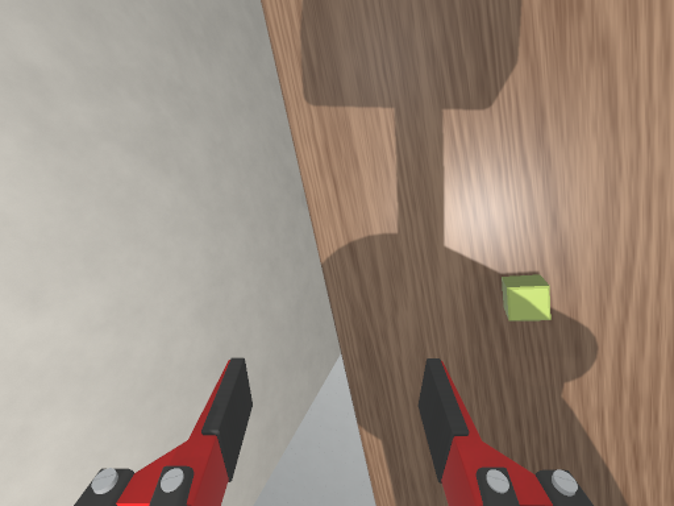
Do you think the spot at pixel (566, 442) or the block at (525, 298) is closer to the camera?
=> The block at (525, 298)
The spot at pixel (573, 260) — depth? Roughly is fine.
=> ~150 mm
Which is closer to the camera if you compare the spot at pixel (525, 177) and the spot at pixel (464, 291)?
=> The spot at pixel (525, 177)
